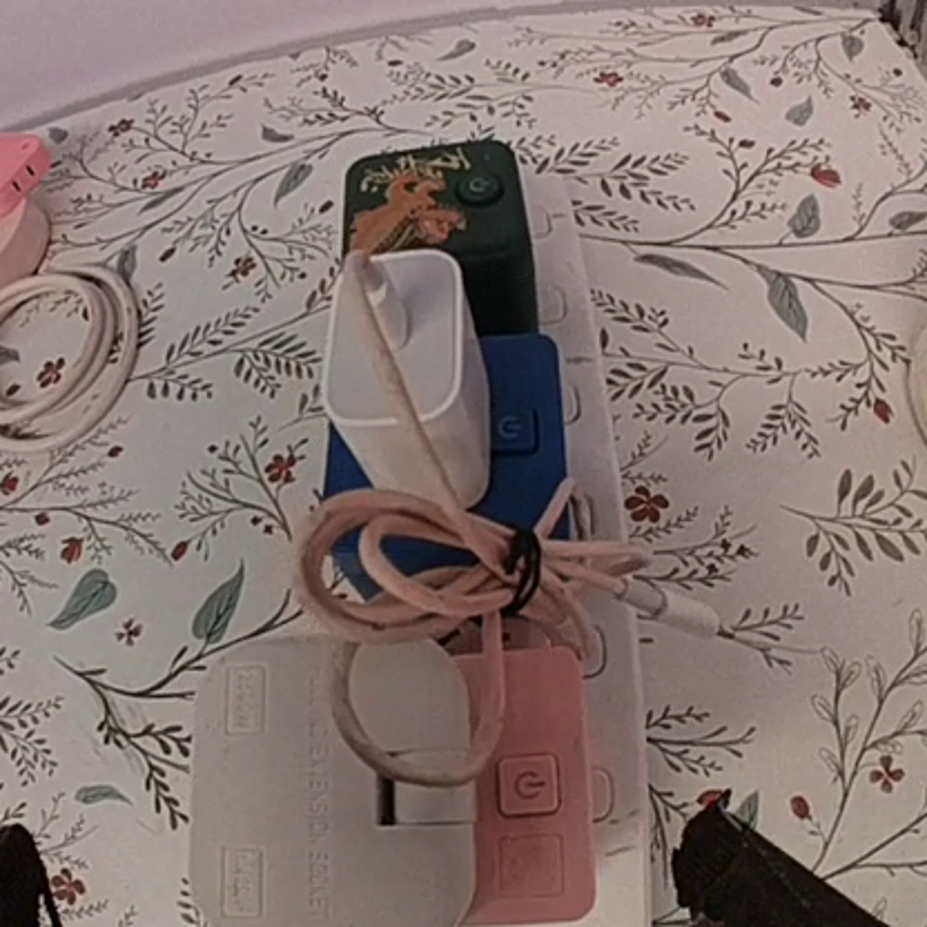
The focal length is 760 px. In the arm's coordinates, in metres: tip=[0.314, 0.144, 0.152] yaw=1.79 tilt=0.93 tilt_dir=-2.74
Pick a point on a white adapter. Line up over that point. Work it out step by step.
White adapter: pixel (411, 290)
Going straight down, the gripper lands at: (414, 865)
Offset right in the picture ≈ 0.011 m
Offset up in the picture ≈ 0.107 m
Picture right, in the arm's axes = (cos(yaw), sin(yaw)) = (cos(1.79), sin(1.79)) = (-0.217, 0.976)
Picture up, in the arm's axes = (-sin(yaw), cos(yaw)) = (-0.976, -0.217)
Move = offset right · picture right + offset up · picture up = 0.011 · (-0.217, 0.976) + 0.107 · (-0.976, -0.217) = (-0.107, -0.012) m
New position = tip + move = (0.314, 0.144) + (-0.107, -0.012) = (0.207, 0.132) m
Length of the move = √((-0.107)² + (-0.012)²) = 0.108 m
Already lined up (within 0.02 m)? 0.108 ≥ 0.02, so no
